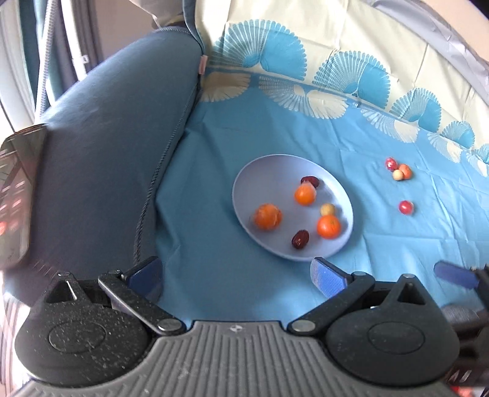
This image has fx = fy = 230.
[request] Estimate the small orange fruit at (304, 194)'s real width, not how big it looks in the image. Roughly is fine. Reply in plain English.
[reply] About 3cm across.
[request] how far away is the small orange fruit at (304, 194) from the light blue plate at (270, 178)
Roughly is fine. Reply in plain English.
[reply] They're about 7cm apart.
